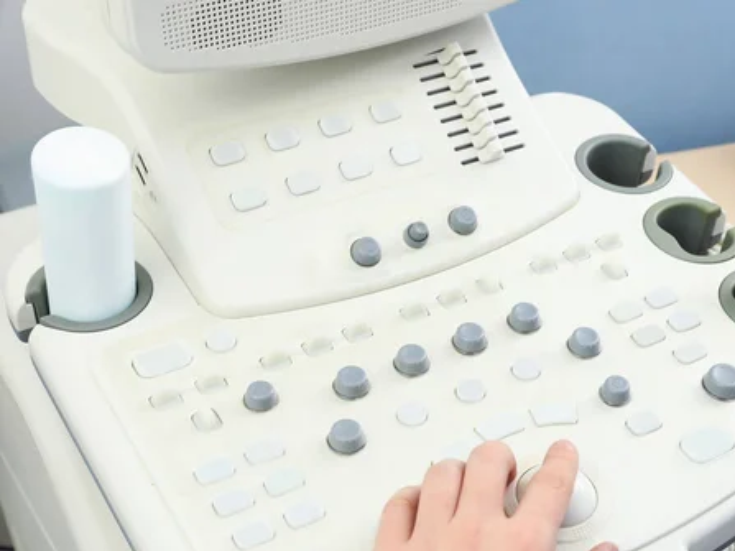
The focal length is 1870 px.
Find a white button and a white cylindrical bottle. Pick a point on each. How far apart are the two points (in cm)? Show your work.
White button: pixel (161, 361), depth ≈ 124.4 cm
White cylindrical bottle: pixel (84, 222), depth ≈ 121.9 cm
Offset in the image plane ≈ 10.1 cm
Depth offset = 124.4 − 121.9 = 2.5 cm
Distance = √(offset in the image plane² + depth offset²) = √(10.1² + 2.5²) = 10.4 cm
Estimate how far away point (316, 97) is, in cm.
134.9
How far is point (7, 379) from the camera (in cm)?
133.8
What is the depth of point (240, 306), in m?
1.27
